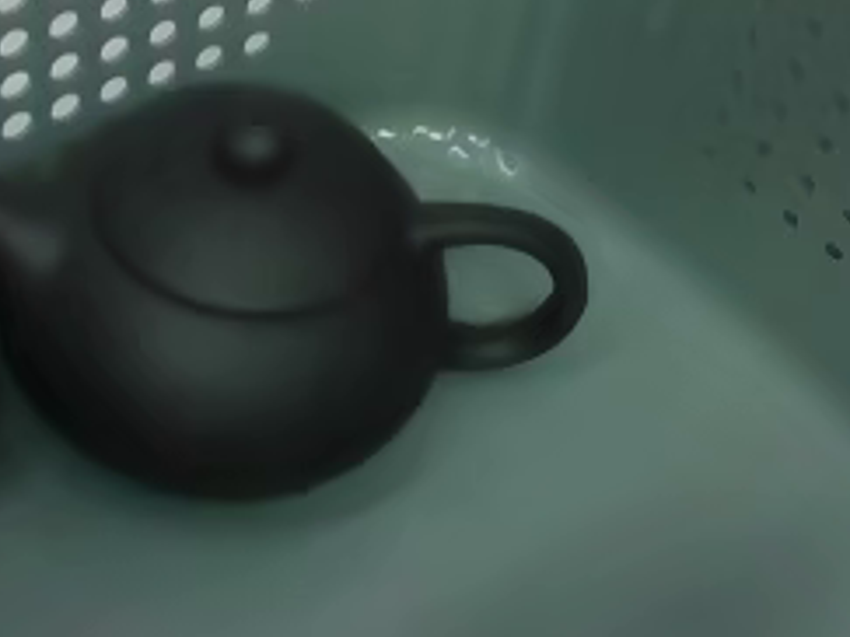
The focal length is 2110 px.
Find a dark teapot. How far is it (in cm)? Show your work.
Location: (218, 285)
Opposite edges: (24, 381), (440, 206)
Size in the image = √((440 - 24)² + (381 - 206)²) = 451 px
Real size ≈ 8.2 cm
Distance = focal length · real size / size in the image = 2110 · 8.2 / 451 = 38.4 cm
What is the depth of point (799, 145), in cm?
39.3
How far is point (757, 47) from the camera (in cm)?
39.0
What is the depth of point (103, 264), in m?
0.360
